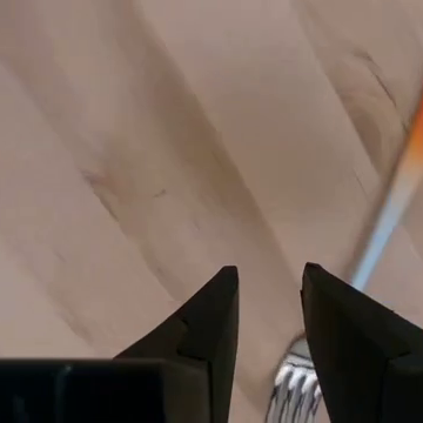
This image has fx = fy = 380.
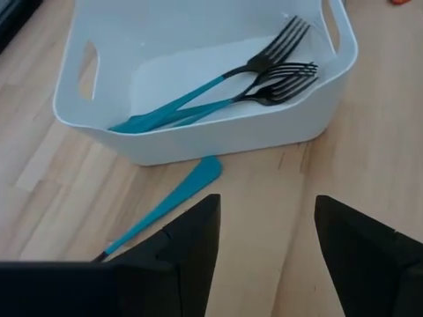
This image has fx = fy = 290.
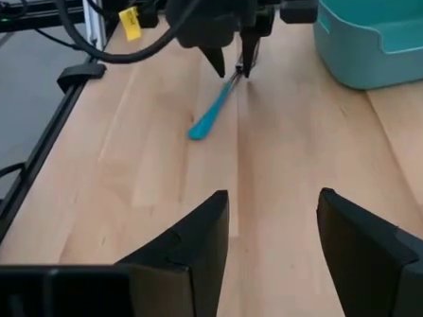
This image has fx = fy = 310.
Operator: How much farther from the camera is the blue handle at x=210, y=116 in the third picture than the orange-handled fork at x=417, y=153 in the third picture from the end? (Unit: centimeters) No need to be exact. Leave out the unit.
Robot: 19
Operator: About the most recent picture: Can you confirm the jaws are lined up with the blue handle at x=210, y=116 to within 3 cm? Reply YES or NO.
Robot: NO
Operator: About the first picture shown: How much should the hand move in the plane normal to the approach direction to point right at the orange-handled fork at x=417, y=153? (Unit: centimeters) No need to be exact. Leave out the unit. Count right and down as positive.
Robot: (5, -3)
